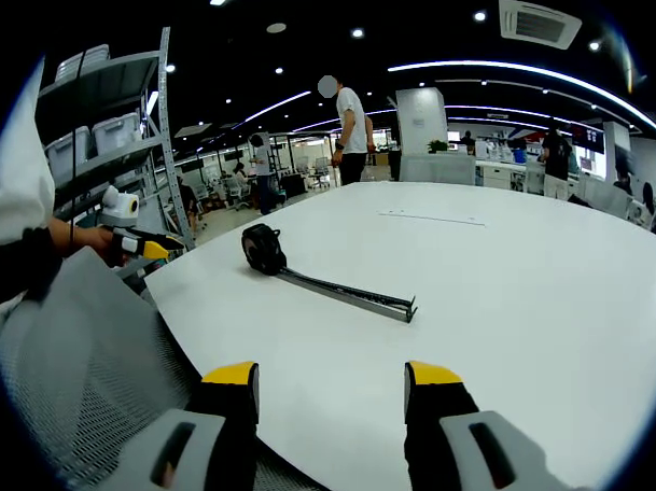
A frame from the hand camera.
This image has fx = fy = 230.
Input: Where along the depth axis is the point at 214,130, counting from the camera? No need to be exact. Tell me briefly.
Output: Looks like 5.04 m.
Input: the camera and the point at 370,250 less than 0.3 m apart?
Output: nope
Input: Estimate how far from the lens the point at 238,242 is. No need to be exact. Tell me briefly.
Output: Its depth is about 0.60 m.
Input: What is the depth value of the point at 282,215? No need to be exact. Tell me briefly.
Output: That's 0.80 m.
